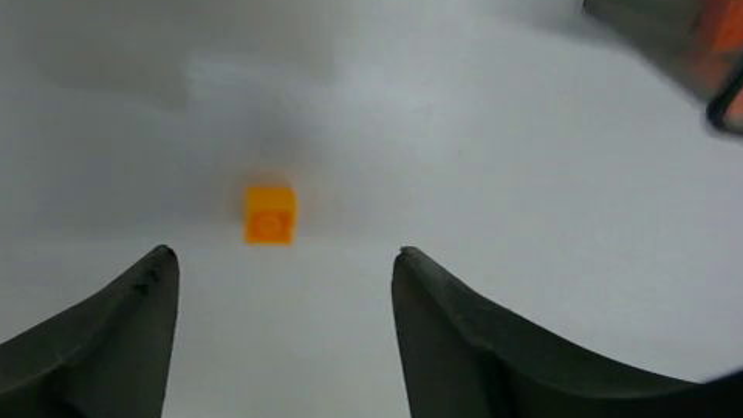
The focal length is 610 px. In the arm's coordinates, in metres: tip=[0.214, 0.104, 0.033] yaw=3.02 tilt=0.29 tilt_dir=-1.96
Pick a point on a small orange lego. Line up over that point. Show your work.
Small orange lego: pixel (270, 212)
Spot straight below the gripper: (271, 154)
Offset right in the picture ~ -0.001 m
Offset up in the picture ~ -0.017 m
Picture right, in the arm's axes = (cos(yaw), sin(yaw)) = (cos(3.02), sin(3.02)) = (-0.993, 0.121)
Picture up, in the arm's axes = (-sin(yaw), cos(yaw)) = (-0.121, -0.993)
Move = offset right * picture right + offset up * picture up = -0.001 * (-0.993, 0.121) + (-0.017) * (-0.121, -0.993) = (0.003, 0.017) m
Target = tip + move = (0.214, 0.104) + (0.003, 0.017) = (0.217, 0.121) m
Length of the move = sqrt(0.003**2 + 0.017**2) = 0.017 m
Lined up before moving (within 0.02 m)? 0.017 < 0.02, so yes
